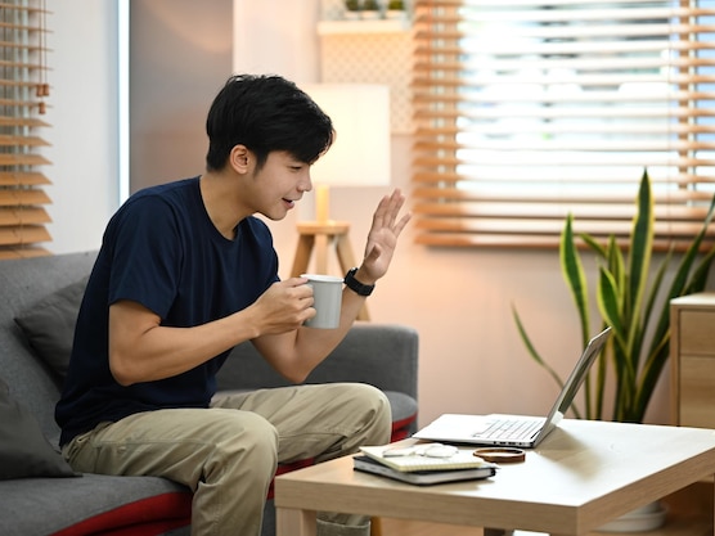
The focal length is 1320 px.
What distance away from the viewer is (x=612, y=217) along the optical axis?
14.6 ft

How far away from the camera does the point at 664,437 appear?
8.42ft

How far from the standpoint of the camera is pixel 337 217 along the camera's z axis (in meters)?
4.86

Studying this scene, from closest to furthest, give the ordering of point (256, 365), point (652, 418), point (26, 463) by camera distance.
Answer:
point (26, 463) → point (256, 365) → point (652, 418)

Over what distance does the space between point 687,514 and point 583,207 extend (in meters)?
1.08

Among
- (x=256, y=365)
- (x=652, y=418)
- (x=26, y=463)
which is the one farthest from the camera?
(x=652, y=418)

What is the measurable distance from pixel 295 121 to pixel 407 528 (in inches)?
64.2

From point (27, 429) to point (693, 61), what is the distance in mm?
2670

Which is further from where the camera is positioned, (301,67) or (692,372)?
(301,67)

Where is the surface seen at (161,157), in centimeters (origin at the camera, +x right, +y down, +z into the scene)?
(-65, -37, 440)

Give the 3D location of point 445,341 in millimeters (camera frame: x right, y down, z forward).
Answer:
(314, 261, 4697)

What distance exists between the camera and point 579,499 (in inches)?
76.9

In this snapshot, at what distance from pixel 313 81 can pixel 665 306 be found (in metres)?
1.52

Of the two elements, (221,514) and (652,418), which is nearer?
(221,514)

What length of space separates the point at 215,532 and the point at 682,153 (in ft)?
8.20

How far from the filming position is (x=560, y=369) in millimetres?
4514

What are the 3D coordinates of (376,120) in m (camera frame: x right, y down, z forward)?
(0.06, -0.47, 4.18)

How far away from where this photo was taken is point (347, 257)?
14.0 ft

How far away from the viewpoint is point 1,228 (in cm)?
359

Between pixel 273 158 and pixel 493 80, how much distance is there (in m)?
2.09

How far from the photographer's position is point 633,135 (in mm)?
4476

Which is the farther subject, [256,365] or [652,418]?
[652,418]

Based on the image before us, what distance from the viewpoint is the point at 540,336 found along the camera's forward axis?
4.54 meters
